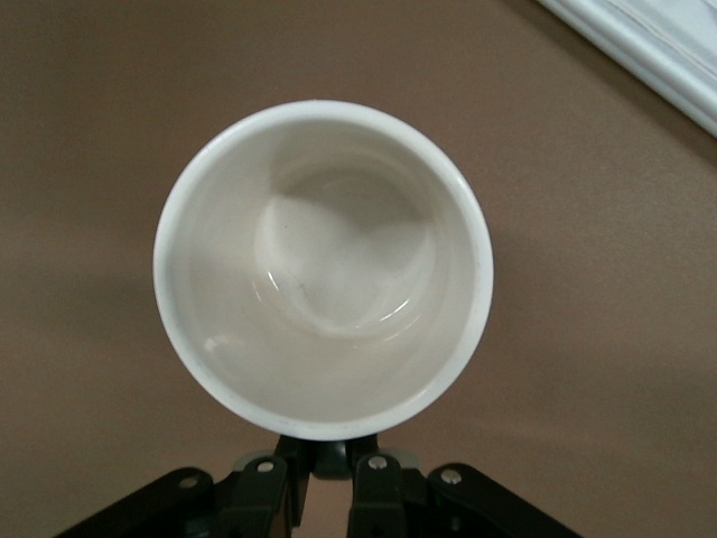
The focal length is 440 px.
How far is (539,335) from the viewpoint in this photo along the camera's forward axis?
0.19 m

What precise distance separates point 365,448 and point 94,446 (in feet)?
0.56

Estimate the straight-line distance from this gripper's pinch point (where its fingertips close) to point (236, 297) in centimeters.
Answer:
6.2

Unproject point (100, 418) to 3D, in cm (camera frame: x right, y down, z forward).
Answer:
(-13.3, 7.6, 21.9)

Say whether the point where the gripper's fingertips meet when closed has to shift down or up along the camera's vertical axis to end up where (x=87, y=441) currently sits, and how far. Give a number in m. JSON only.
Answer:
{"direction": "down", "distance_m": 0.028}

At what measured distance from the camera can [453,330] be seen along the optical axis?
0.13 m

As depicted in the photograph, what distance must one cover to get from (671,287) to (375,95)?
15.5 centimetres

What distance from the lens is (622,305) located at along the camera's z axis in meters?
0.19

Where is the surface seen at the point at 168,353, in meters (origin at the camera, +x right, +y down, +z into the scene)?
(-0.095, 0.041, 0.212)

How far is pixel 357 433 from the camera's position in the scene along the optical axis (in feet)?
0.40

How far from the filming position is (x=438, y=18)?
19.1cm

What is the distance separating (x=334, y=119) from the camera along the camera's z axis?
0.12 meters

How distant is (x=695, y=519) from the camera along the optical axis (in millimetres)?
192

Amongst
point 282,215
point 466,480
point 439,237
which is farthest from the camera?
point 282,215

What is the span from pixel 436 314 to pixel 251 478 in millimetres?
81

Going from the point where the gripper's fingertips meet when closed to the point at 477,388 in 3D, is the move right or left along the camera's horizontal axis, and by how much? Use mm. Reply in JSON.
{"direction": "right", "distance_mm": 64}

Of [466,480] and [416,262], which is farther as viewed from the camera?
[416,262]

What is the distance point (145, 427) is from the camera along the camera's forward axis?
0.711 feet

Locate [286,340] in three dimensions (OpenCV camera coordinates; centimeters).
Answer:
(-3.0, 2.8, 17.6)

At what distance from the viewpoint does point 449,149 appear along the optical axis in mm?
193

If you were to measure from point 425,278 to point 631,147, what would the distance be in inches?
4.14

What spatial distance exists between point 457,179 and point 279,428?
8.5 centimetres

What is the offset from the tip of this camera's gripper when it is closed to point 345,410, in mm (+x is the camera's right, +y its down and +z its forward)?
(6, -17, -32)

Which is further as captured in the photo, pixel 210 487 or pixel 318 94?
pixel 318 94

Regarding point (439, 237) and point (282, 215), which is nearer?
point (439, 237)

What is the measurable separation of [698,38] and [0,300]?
1.137 ft

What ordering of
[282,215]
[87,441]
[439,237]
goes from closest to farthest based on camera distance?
[439,237], [282,215], [87,441]
